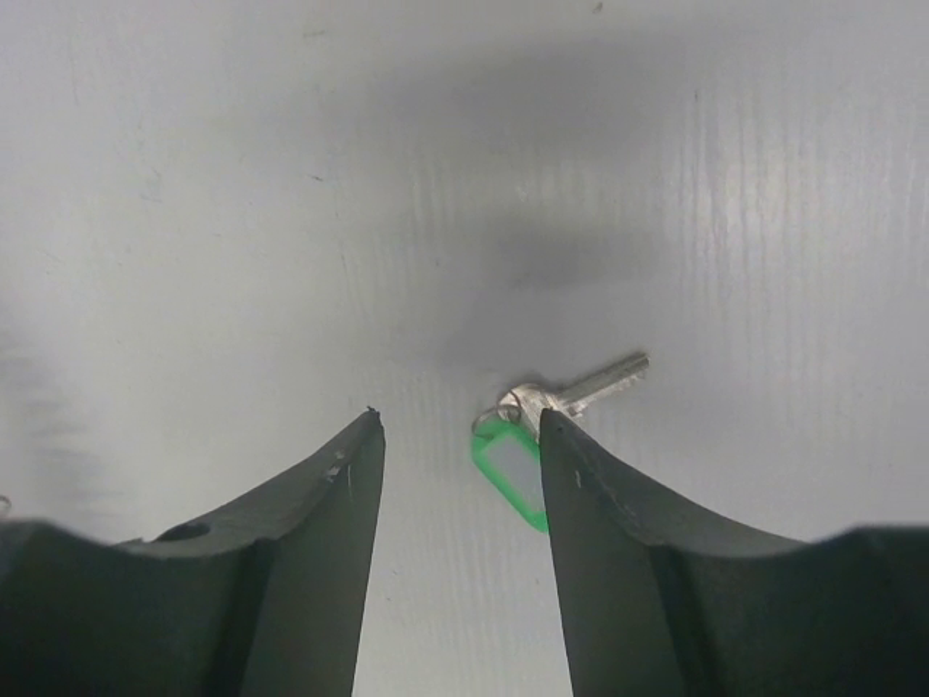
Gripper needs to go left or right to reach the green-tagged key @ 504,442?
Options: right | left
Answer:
right
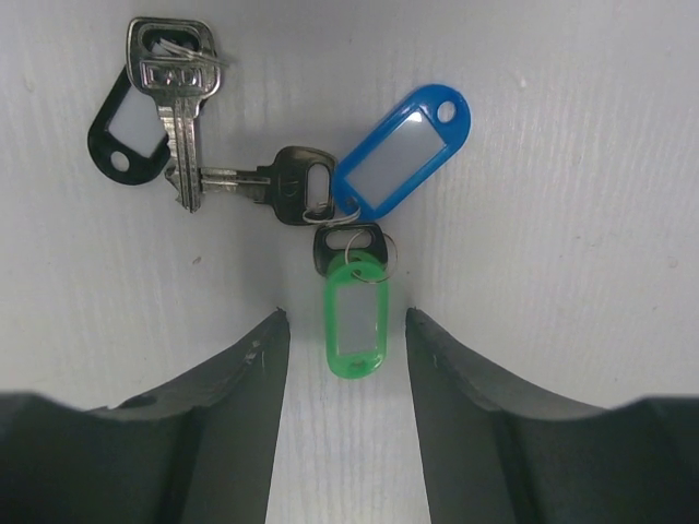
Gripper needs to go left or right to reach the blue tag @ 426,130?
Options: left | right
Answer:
right
